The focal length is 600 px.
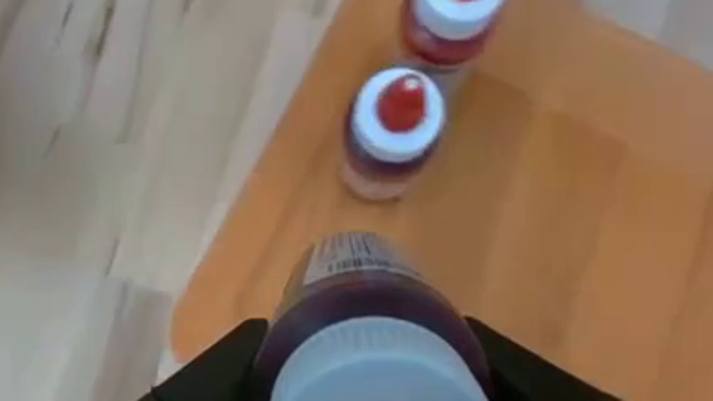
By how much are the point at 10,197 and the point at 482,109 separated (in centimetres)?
23.3

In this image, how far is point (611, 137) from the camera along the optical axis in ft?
0.958

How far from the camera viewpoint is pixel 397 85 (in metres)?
0.184

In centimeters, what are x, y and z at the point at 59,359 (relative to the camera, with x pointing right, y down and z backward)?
(-14.2, 7.6, -26.8)

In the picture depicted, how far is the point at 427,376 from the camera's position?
2.49 inches

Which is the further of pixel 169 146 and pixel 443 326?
pixel 169 146

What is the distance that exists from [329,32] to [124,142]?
114mm

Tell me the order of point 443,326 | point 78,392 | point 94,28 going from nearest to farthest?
point 443,326 → point 78,392 → point 94,28

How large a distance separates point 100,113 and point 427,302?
251 mm

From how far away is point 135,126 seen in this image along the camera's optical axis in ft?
0.938

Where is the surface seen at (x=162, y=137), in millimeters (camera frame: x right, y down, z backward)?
(-95, -31, -286)

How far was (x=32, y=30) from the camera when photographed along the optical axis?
0.955 feet

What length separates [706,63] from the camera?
299 millimetres

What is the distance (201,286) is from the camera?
0.276m

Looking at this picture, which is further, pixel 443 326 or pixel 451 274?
pixel 451 274

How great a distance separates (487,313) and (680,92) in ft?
0.456

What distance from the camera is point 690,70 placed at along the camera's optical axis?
29.8cm

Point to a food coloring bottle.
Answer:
(372,306)
